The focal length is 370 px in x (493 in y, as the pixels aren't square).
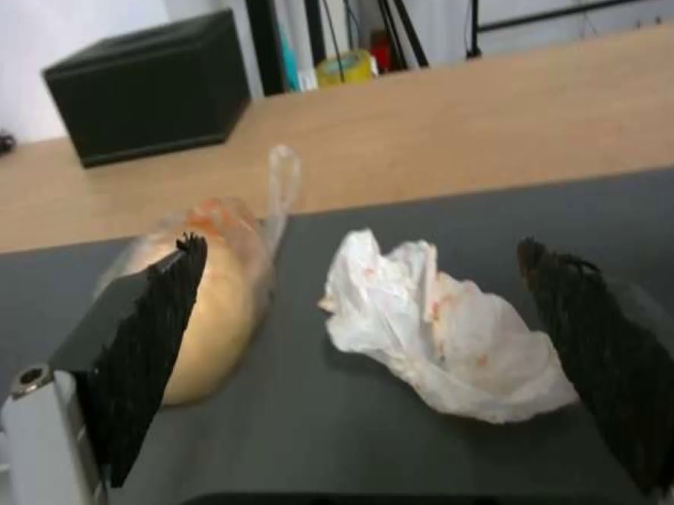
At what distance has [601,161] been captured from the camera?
28.4 cm

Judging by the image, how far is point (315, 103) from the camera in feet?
1.569

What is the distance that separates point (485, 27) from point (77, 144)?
2556mm

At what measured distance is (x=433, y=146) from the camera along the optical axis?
346mm

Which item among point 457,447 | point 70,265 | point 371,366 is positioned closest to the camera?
point 457,447

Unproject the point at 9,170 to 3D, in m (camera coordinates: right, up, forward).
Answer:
(-0.468, 0.088, 0.519)

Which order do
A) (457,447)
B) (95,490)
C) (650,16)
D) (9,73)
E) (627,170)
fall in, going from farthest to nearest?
(650,16) > (9,73) > (627,170) > (457,447) > (95,490)

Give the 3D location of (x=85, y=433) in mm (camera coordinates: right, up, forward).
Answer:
(-47, -26, 69)

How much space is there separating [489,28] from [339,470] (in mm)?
2731

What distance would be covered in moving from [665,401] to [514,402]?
0.279ft

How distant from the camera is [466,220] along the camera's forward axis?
261mm

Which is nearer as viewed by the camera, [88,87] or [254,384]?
[254,384]

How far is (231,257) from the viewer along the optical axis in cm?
21.0

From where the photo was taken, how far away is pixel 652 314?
81 mm

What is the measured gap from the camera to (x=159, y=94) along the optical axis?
41.5cm

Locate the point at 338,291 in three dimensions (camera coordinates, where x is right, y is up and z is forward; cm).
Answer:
(0.1, -1.7, 21.7)

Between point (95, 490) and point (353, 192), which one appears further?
point (353, 192)

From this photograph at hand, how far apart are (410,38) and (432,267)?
184.2 cm

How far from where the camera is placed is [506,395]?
0.156 meters

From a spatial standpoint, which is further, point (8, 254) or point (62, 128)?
point (62, 128)

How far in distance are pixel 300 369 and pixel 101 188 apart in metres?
0.345

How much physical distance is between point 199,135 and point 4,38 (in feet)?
1.197

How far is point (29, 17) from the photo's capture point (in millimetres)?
519
